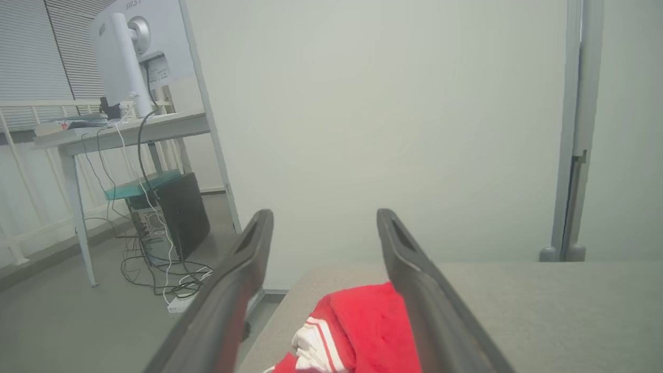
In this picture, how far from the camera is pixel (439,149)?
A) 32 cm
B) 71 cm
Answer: B
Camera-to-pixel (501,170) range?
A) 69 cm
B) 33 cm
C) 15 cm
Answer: A
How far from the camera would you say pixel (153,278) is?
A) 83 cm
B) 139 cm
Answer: B
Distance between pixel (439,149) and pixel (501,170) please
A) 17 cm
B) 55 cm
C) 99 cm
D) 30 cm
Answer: A
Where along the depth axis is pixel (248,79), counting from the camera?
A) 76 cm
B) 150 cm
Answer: A
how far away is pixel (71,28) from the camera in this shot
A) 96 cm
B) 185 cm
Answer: B
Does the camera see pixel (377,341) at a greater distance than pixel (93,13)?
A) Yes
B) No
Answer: B
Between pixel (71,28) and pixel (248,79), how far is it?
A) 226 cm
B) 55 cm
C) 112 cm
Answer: A
